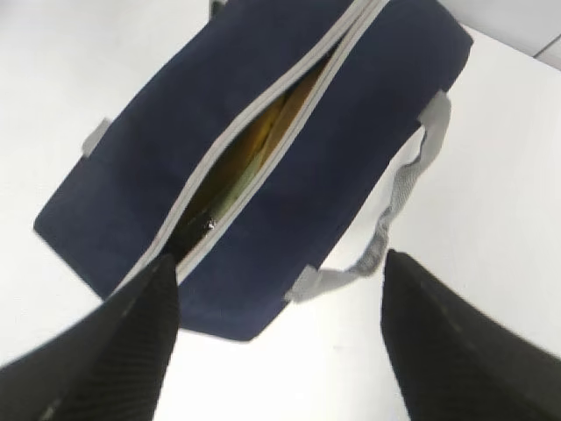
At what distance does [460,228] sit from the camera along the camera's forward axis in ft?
1.353

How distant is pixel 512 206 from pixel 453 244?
6.8cm

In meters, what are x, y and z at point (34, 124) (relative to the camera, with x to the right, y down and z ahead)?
(-0.248, -0.070, 0.433)

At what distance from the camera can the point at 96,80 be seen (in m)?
0.440

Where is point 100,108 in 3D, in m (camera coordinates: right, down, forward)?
(-0.183, -0.087, 0.435)

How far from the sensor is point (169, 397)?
0.392m

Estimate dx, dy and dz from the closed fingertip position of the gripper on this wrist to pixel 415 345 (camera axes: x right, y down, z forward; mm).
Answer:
(31, 8, -25)

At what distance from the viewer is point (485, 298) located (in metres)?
0.402

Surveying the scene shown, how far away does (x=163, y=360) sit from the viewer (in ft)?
0.352

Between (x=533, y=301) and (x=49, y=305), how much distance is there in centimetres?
44.9

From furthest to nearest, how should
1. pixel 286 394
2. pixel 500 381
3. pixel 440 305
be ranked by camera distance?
pixel 286 394, pixel 440 305, pixel 500 381

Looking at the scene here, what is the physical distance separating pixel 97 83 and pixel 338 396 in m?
0.382

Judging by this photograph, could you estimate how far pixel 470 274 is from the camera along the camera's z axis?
0.406m

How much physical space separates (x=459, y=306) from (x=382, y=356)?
334 millimetres

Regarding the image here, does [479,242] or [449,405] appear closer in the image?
[449,405]

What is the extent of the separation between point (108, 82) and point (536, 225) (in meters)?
0.441

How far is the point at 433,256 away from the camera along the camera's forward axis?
1.340 feet

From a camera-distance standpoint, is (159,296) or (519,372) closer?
(519,372)

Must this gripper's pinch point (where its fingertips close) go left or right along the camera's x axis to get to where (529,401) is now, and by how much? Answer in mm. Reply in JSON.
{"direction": "right", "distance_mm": 34}

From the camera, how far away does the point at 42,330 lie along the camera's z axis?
40.2 centimetres

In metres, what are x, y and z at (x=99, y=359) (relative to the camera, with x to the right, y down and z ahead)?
(-0.031, 0.027, 0.072)

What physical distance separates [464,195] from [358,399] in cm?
21.4

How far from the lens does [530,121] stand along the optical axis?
1.400 feet

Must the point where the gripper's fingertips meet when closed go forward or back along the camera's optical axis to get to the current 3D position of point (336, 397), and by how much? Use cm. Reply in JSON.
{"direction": "forward", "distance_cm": 26.8}

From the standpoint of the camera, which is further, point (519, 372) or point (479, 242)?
point (479, 242)

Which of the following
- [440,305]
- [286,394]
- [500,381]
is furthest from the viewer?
[286,394]

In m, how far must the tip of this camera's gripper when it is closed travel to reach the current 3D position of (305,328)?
0.296
